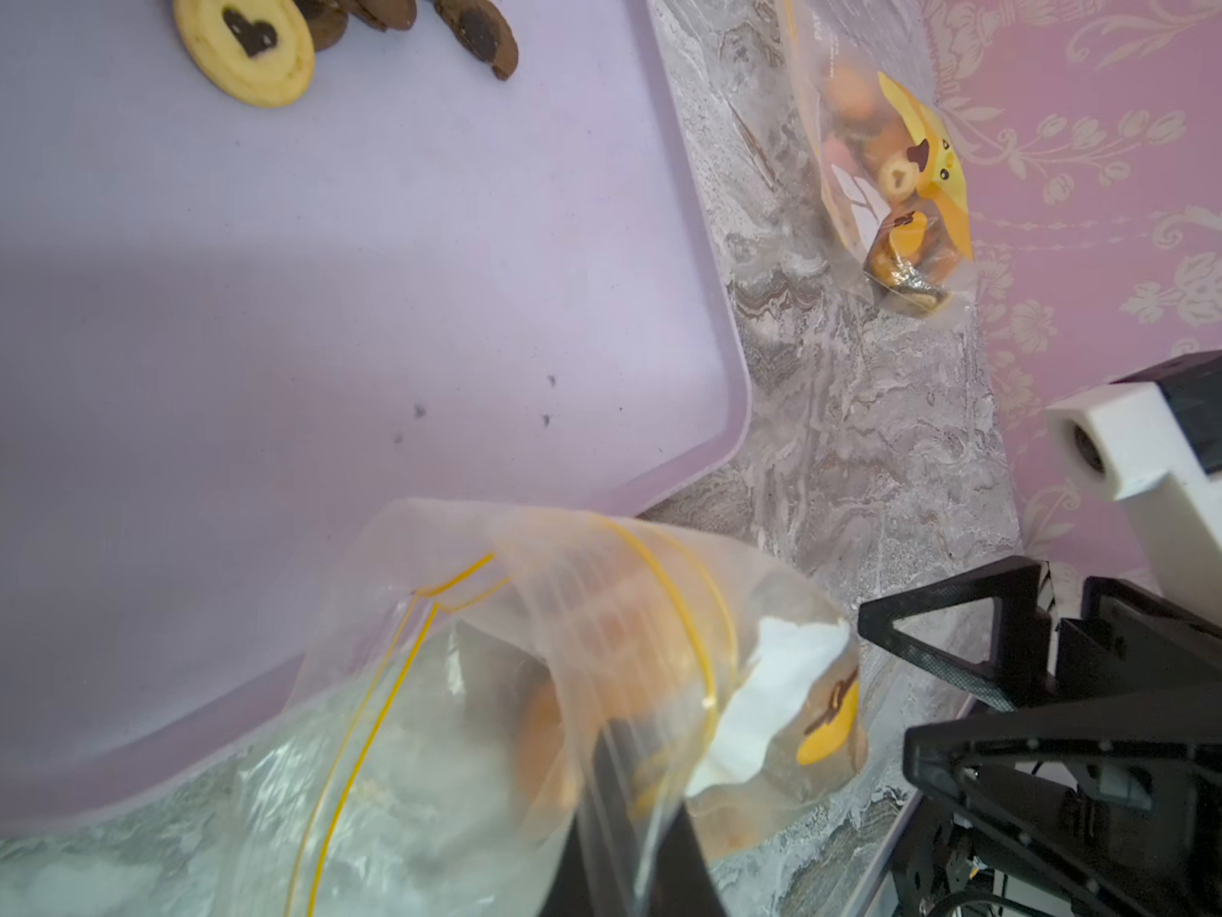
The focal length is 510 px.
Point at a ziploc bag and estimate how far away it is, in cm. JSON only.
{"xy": [893, 189], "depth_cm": 34.5}
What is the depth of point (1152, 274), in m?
0.46
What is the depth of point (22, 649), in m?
0.11
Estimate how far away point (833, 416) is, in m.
0.33
